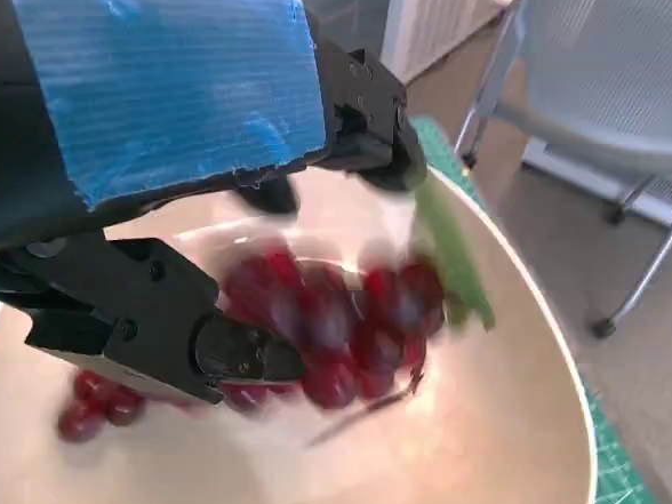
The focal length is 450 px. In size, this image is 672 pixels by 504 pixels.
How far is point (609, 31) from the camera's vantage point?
82.0 centimetres

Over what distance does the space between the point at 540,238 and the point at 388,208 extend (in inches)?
53.06

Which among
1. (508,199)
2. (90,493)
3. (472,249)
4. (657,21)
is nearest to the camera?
(90,493)

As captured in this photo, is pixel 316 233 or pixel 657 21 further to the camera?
pixel 657 21

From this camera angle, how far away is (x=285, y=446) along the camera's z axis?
8.55 inches

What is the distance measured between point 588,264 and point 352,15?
120.9 cm

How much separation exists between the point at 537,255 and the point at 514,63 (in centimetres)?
67.0

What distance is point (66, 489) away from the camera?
0.171 meters

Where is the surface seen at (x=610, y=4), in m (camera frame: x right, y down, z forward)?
(0.484, -0.437, 0.792)

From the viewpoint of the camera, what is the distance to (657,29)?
2.584 ft

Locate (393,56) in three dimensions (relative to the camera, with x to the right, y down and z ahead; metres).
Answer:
(0.219, -0.741, 1.703)

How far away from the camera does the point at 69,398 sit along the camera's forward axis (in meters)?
0.192

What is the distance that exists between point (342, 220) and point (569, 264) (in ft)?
4.372

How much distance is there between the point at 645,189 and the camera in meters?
1.513

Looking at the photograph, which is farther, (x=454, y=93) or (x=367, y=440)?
(x=454, y=93)

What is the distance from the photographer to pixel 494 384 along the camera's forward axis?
8.67 inches

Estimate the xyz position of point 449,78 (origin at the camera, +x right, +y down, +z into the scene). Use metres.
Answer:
(0.504, -0.770, 1.992)

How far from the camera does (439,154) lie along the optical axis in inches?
15.74

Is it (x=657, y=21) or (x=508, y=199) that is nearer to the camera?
(x=657, y=21)

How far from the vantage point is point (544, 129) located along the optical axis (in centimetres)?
101.1

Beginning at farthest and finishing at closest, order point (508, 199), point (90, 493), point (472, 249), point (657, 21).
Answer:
1. point (508, 199)
2. point (657, 21)
3. point (472, 249)
4. point (90, 493)

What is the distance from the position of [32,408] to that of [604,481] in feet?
0.874

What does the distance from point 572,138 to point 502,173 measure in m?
0.699
